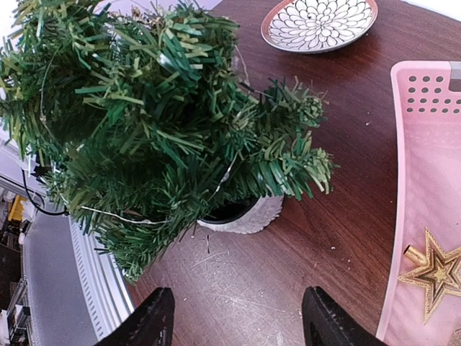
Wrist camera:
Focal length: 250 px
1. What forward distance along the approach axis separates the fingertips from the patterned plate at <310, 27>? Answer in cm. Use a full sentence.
The forward offset of the patterned plate at <310, 27> from the gripper's fingertips along the gripper's axis is 37.4 centimetres.
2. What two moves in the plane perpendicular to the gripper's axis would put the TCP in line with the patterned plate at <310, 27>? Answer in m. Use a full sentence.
Aligning the claw with the patterned plate at <310, 27> in the end effector's frame takes 0.131 metres right and 0.173 metres up.
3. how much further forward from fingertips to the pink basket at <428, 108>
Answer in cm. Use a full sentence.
Along the tool axis, the pink basket at <428, 108> sits beyond the tool tip by 15.1 centimetres.
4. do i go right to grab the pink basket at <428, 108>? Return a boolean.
True
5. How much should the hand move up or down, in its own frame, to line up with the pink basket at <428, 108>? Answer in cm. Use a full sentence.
The up/down move of the end effector in its own frame that lines it up with the pink basket at <428, 108> is 6.9 centimetres up.
